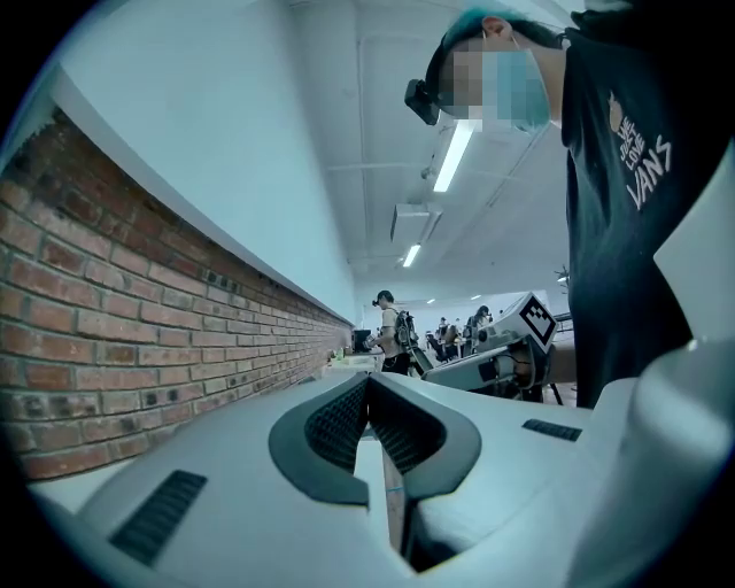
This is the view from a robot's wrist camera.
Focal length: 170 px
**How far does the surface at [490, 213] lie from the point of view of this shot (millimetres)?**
3120 millimetres

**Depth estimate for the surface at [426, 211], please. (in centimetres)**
271.1 centimetres

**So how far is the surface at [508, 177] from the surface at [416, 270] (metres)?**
3.548 metres

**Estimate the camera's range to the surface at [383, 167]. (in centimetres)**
215.6 centimetres

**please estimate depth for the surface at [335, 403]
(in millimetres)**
71 millimetres

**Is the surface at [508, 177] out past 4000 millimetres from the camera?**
no

